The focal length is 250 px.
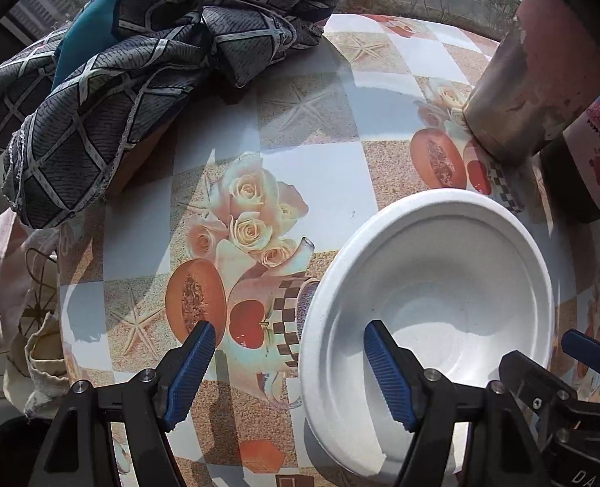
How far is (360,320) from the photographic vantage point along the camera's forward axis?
0.383 feet

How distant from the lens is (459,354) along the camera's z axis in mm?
114

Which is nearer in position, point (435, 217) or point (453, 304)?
point (435, 217)

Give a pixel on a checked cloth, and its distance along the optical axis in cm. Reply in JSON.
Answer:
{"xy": [111, 83], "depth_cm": 9.0}

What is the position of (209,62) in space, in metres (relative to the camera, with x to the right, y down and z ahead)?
(-0.059, -0.123, 0.129)

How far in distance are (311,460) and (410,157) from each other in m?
0.19

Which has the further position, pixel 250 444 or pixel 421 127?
pixel 421 127

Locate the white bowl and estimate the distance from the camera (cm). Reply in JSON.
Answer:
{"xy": [439, 308], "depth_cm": 12.1}

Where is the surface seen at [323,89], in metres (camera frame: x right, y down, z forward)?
(0.017, -0.108, 0.152)

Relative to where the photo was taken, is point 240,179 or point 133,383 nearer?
point 133,383

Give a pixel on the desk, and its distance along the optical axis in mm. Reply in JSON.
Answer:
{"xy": [316, 165], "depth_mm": 141}

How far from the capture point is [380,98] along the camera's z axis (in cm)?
14.9

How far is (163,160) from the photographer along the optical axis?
15.0 centimetres

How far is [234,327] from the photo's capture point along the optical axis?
0.13m

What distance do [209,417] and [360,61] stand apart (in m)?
0.27

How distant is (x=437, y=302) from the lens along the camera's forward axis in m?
0.12

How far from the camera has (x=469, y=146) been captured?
140 millimetres

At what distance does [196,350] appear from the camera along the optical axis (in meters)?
0.09

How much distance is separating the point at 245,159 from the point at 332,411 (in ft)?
0.45

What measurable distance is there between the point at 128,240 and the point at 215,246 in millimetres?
68
